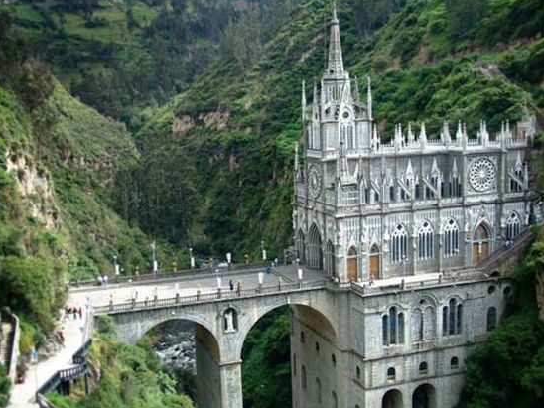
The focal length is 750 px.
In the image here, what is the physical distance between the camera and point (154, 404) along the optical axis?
137ft

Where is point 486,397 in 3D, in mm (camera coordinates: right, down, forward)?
(14854, 13383, 51802)

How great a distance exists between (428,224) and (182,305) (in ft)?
63.6

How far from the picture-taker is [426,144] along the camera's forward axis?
5599 centimetres

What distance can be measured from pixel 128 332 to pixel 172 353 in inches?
1125

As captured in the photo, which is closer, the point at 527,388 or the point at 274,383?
the point at 527,388

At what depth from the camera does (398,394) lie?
5425cm

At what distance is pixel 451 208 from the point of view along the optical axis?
56.1 meters

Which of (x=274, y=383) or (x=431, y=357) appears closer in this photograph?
(x=431, y=357)

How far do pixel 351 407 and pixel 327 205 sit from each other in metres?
14.7

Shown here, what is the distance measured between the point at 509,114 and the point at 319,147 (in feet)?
67.9

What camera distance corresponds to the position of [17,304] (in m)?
37.6

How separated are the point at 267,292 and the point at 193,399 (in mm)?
17243

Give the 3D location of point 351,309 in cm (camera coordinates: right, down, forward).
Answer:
(564, 743, 5279)

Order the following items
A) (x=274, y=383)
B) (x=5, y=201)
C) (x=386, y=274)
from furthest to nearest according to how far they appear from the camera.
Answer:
(x=274, y=383), (x=386, y=274), (x=5, y=201)

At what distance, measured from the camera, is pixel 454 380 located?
54779 mm

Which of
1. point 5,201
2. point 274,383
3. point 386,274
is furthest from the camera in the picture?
point 274,383

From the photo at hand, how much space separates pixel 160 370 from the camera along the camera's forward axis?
169 ft

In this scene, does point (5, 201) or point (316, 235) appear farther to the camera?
point (316, 235)

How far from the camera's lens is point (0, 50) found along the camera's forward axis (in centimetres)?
7287

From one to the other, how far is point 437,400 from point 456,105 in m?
31.4

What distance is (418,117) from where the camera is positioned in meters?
79.8

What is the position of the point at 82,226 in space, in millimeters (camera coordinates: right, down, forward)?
(-19312, 2332, 75945)
